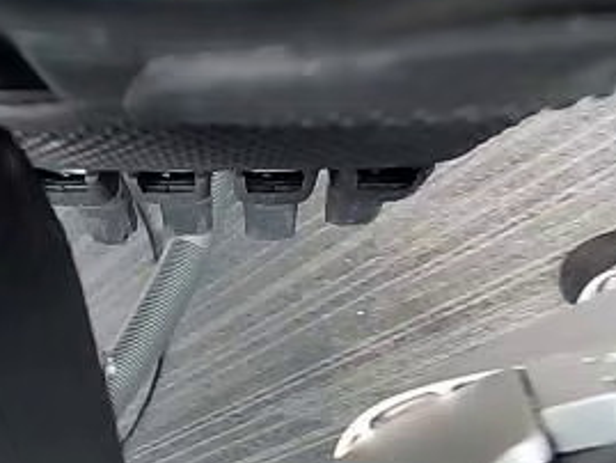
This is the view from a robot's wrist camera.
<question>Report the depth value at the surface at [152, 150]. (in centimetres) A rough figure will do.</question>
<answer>9 centimetres</answer>
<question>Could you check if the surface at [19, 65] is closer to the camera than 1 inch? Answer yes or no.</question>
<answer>no</answer>
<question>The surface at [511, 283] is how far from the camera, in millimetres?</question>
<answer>633 millimetres</answer>
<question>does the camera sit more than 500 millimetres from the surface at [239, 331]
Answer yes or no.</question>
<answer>yes</answer>
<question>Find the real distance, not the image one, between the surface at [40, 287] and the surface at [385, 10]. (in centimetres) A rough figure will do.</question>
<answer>3 centimetres</answer>
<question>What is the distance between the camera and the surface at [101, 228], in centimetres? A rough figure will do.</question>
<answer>12 centimetres</answer>
